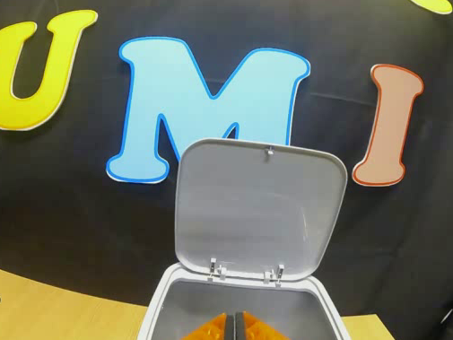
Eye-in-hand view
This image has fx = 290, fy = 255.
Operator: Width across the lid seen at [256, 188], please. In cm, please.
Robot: 19.0
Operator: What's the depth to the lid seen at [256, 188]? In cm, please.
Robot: 31.7
